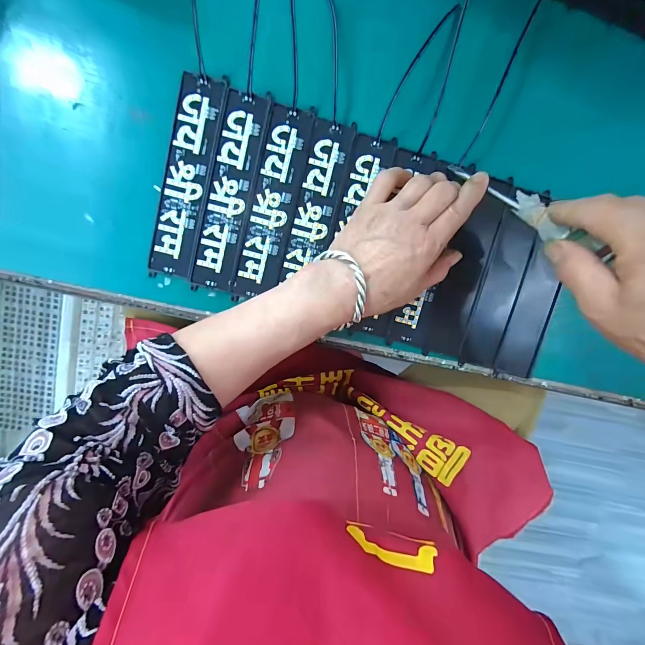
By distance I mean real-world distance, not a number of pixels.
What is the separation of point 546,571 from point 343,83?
174.3cm

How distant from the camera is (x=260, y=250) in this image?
0.30 metres

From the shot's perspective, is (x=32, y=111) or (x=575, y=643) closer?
(x=32, y=111)

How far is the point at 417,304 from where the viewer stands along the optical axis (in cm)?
31.6

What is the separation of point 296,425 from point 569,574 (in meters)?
1.52

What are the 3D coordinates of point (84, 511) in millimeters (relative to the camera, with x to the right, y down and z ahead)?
(-136, 108, 187)

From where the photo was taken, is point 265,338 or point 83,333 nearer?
point 265,338

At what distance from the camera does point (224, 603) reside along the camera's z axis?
0.15 m

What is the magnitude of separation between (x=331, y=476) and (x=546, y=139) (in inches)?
14.76

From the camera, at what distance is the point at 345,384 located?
42.8 cm

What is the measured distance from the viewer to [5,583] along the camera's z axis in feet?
0.50

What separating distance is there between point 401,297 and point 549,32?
0.876ft

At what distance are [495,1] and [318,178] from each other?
21.5 cm

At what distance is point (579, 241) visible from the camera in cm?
21.9

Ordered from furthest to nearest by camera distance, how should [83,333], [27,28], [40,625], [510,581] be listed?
1. [510,581]
2. [83,333]
3. [27,28]
4. [40,625]

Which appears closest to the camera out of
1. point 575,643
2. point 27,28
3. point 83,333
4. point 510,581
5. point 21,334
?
point 27,28

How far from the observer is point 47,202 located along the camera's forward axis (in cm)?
34.4

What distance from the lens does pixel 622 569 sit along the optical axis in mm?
1084

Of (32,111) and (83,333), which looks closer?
(32,111)

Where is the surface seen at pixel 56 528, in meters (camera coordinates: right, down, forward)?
(-0.141, 0.110, 0.174)

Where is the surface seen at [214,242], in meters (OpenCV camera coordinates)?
(-0.098, -0.073, 0.298)

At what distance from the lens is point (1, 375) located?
0.99 metres

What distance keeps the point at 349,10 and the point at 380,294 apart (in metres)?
0.24
